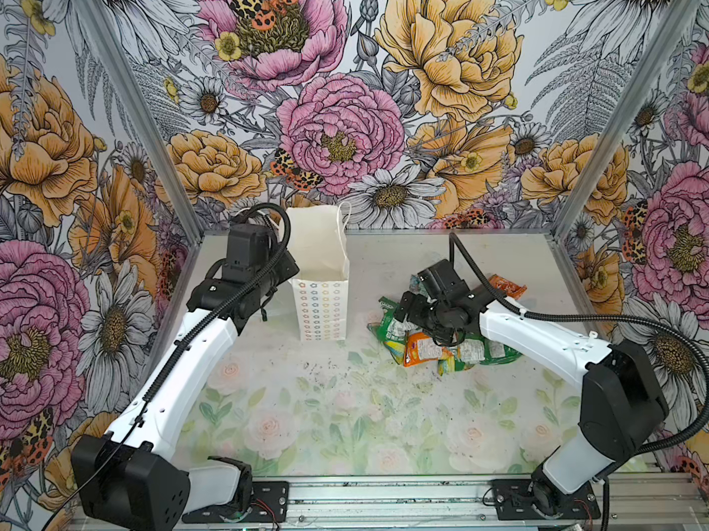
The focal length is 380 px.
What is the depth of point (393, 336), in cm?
91.8
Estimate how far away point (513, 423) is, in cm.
85.4
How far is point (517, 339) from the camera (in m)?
0.565
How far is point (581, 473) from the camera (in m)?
0.579
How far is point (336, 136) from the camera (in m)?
1.017
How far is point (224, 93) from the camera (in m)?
0.928
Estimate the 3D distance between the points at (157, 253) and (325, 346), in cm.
53.6
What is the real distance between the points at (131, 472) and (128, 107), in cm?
85.5
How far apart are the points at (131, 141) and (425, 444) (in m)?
0.995
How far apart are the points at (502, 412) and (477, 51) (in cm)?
82.5
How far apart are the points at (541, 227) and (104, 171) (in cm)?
125.0
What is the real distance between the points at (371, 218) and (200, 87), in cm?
59.5
